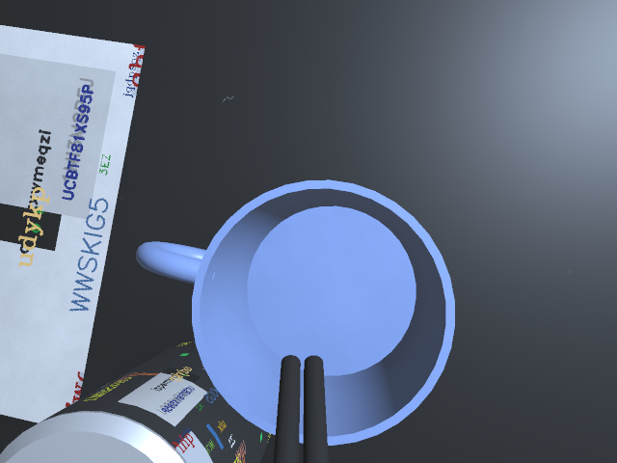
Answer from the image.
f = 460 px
- range to the can at (147, 421): 13.8 cm
- camera-to-mug at (319, 304) distance: 23.3 cm
- point (141, 216) to point (82, 365) straight line: 8.6 cm
